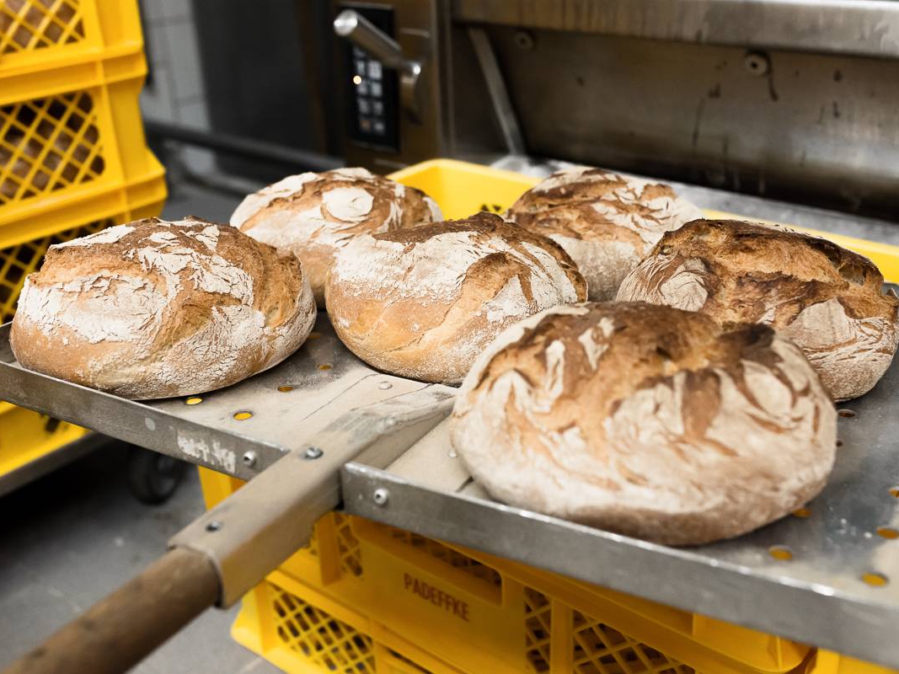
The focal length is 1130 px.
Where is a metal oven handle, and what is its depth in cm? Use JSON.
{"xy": [384, 56], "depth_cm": 128.0}
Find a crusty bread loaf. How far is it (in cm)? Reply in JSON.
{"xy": [647, 420], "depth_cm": 69.6}
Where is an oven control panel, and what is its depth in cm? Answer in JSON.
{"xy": [371, 89], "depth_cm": 138.6}
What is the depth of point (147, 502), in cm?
143.0
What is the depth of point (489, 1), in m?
1.241
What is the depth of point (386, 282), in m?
0.869
